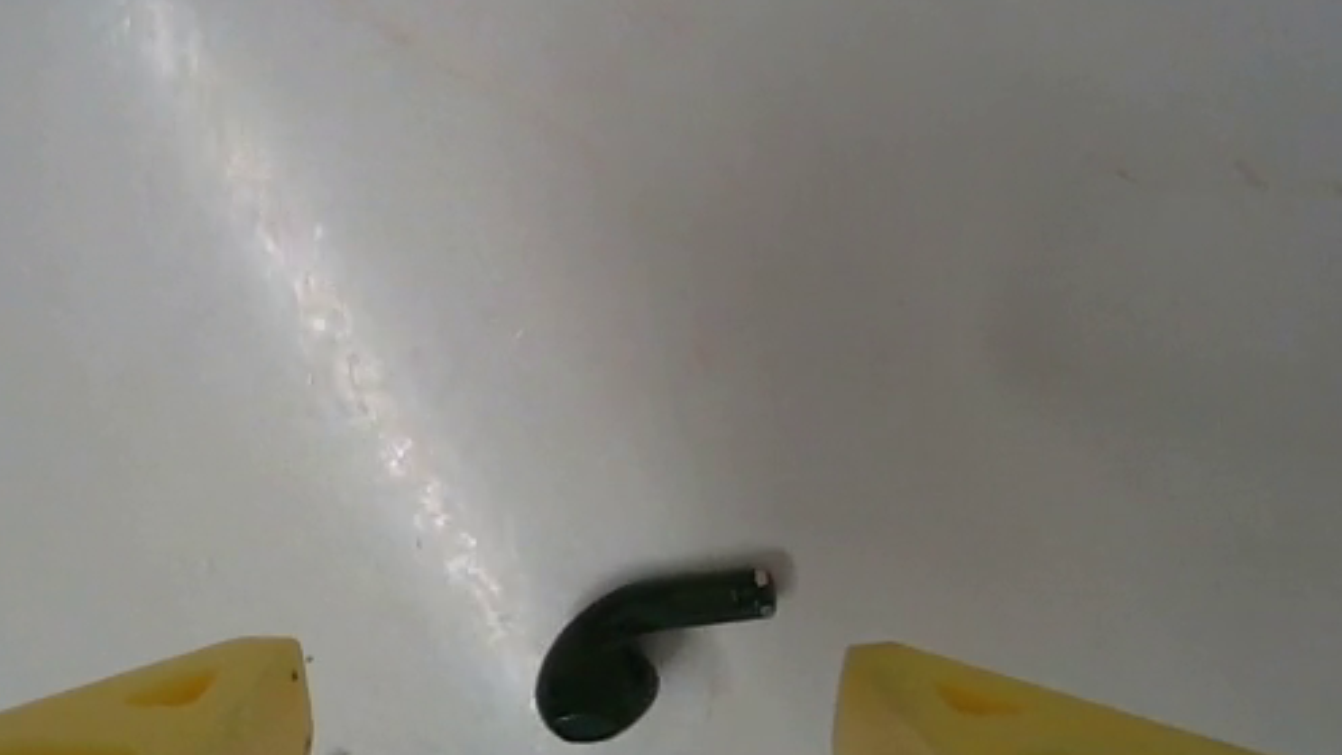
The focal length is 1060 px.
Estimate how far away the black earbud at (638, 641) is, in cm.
13.2
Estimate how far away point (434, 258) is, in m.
0.134
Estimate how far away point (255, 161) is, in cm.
13.7
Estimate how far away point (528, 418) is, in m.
0.136
